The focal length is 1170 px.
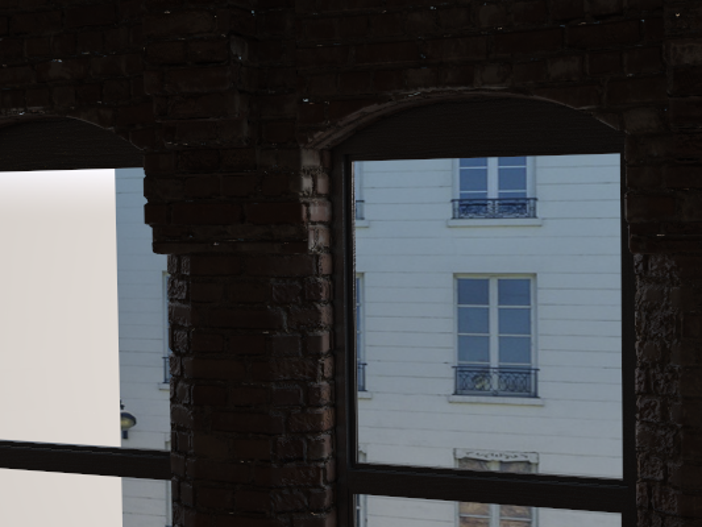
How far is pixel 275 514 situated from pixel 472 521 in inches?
22.9

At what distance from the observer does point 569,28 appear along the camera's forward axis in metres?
3.01

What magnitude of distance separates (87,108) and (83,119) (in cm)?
4

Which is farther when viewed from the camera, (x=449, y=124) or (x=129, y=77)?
(x=129, y=77)

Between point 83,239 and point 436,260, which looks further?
point 83,239

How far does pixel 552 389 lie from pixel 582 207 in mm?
529

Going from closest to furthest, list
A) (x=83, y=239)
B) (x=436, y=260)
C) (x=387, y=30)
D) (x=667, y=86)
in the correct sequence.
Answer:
1. (x=667, y=86)
2. (x=387, y=30)
3. (x=436, y=260)
4. (x=83, y=239)

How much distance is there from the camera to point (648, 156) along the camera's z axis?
294cm

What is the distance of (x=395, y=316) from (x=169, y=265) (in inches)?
28.8

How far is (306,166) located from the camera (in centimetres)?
339

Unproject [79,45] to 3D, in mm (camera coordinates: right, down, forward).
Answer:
(-822, -666, 3657)

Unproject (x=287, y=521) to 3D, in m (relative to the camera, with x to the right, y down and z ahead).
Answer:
(-0.18, 0.76, 3.50)

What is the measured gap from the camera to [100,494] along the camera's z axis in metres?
3.95

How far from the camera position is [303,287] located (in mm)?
3476

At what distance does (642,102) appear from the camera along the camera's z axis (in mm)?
2942

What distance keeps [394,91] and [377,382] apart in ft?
2.93

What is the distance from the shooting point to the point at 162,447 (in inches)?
153

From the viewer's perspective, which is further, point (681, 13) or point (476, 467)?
point (476, 467)

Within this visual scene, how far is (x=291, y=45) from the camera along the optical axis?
11.0 feet

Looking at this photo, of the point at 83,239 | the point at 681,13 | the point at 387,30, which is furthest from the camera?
the point at 83,239

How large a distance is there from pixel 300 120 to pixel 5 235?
51.6 inches

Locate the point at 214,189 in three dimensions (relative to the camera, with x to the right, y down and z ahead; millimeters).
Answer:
(-398, -219, 3480)

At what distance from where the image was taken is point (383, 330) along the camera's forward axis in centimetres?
353
